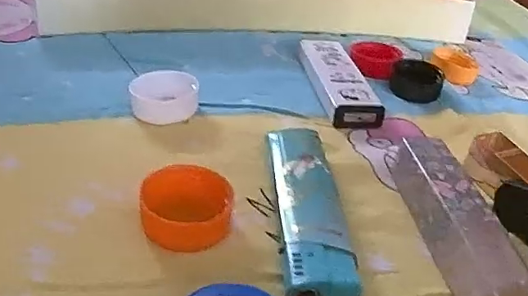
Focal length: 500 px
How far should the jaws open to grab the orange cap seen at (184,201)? 29 mm
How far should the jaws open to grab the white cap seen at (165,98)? 29 mm
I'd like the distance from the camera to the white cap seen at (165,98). 216 mm
